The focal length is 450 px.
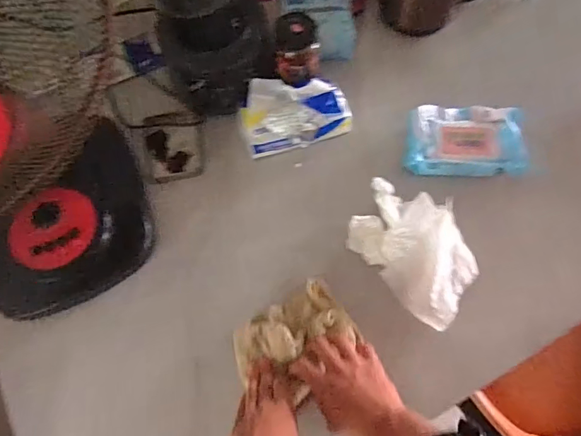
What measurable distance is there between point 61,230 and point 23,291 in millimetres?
95

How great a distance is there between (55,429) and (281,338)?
31.3cm

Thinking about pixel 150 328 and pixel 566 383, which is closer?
pixel 150 328

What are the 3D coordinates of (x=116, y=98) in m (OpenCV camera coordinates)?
(-0.294, -0.203, 0.758)

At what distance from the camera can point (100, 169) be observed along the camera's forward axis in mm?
681

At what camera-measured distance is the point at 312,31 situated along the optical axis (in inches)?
26.27

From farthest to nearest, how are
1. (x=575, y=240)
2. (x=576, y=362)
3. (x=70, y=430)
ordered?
(x=576, y=362) > (x=575, y=240) > (x=70, y=430)

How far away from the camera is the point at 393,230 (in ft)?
2.038

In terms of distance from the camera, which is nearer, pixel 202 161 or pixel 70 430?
pixel 70 430

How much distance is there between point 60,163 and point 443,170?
528 mm

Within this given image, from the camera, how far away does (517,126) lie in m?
0.669

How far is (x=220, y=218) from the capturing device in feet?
2.207

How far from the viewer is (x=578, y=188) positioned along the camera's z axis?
2.289 ft

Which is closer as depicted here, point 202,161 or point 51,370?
point 51,370

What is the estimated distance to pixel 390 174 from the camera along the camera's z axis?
731 mm

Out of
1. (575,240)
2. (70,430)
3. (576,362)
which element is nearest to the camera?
(70,430)

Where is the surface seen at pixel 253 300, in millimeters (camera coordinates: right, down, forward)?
(-51, 114, 636)

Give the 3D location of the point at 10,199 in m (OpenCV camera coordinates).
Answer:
(-0.316, -0.022, 0.519)

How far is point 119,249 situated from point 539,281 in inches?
24.76

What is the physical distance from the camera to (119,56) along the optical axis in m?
0.772

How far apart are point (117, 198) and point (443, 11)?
2.029 ft

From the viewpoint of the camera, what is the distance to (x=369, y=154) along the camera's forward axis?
73.7cm

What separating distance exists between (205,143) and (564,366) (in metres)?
0.849
